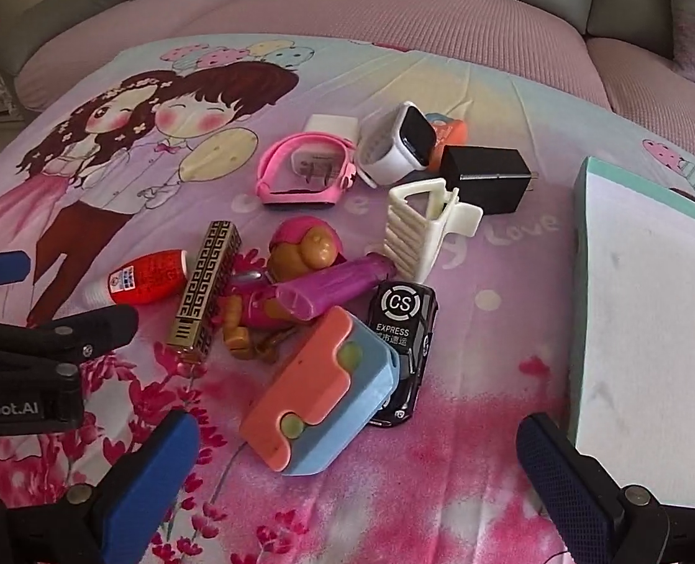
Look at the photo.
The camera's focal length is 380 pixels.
In this image, the depth of the pink watch at (x=304, y=170) is roughly 0.255 m.
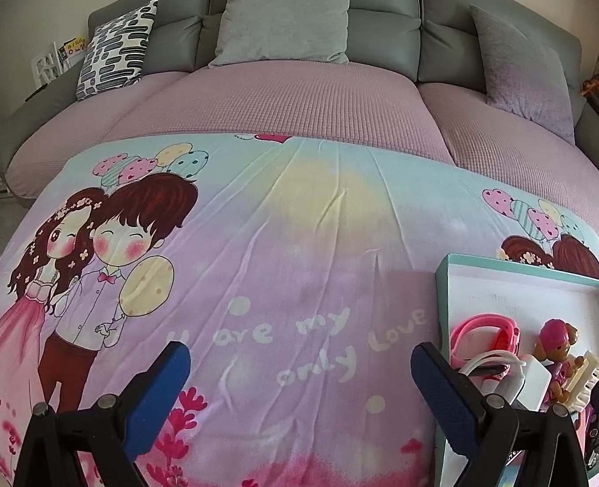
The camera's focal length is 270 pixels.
In this image, the depth of the tray at (x=443, y=309) is roughly 0.190 m.
